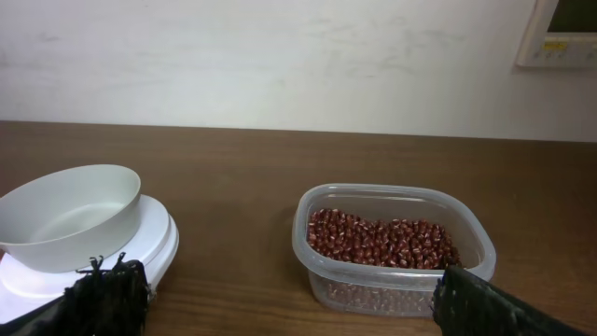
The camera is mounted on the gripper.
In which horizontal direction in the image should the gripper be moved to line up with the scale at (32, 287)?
Left.
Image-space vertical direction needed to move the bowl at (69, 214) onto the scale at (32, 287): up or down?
Down.
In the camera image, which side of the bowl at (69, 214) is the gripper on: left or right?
Right.
